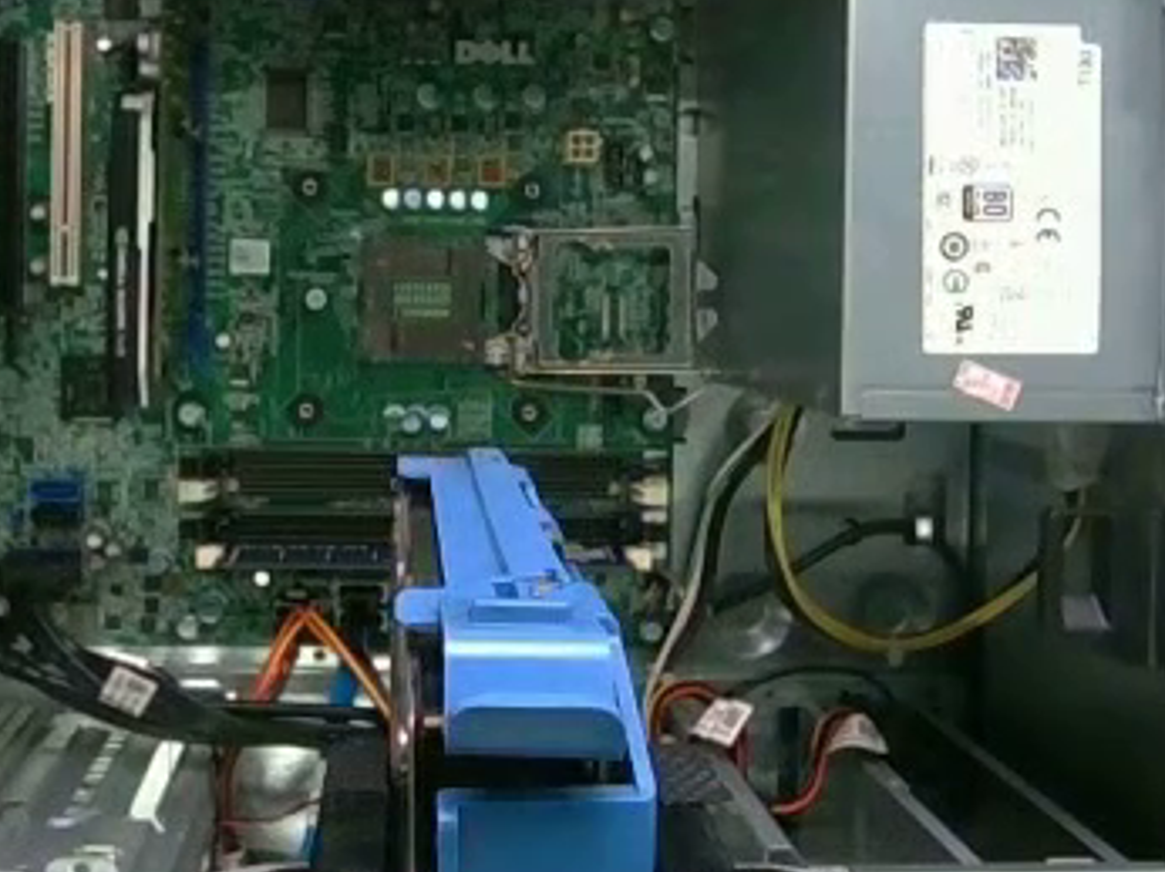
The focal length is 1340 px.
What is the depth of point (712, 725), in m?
0.386
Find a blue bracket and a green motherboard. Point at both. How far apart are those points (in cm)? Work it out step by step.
Blue bracket: pixel (547, 856), depth: about 12.7 cm
Green motherboard: pixel (264, 210), depth: about 45.0 cm
Gap in the image plane: about 10.4 cm
Depth gap = 45.0 - 12.7 = 32.3 cm
Distance = sqrt(gap in the image plane^2 + depth gap^2) = sqrt(10.4^2 + 32.3^2) = 33.9 cm
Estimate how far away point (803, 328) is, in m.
0.344
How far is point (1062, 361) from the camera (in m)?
0.315
